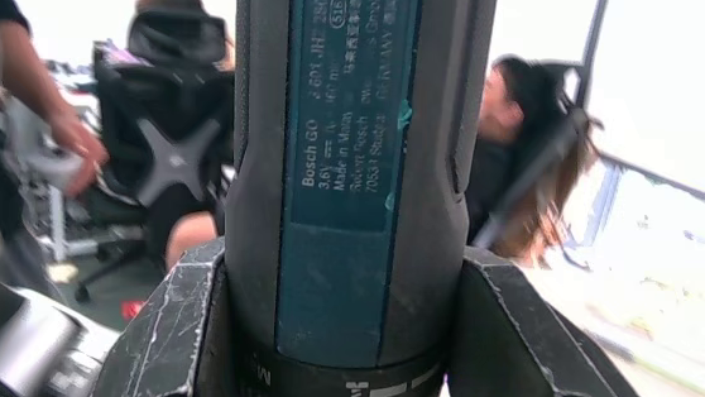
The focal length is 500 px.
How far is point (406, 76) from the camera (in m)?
0.060
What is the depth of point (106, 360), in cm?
6.2
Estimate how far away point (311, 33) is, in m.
0.061
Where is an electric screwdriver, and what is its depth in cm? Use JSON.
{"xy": [364, 51], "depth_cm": 6.0}
